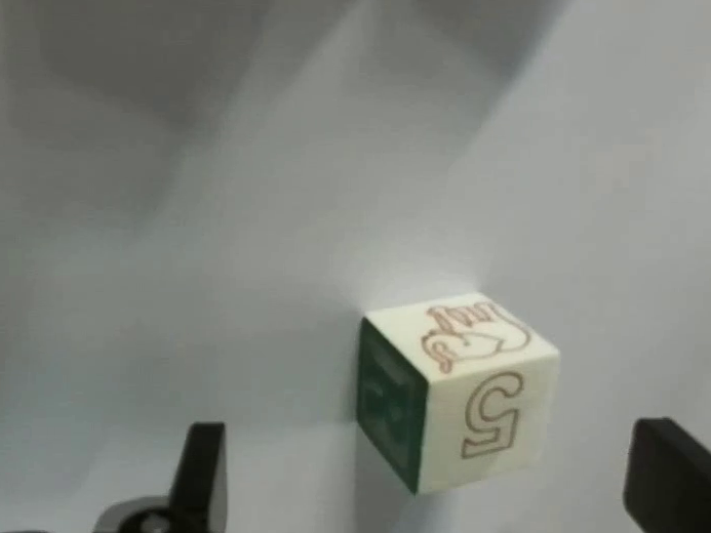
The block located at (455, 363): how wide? 4.5 cm.
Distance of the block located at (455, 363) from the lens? 14.8 cm.
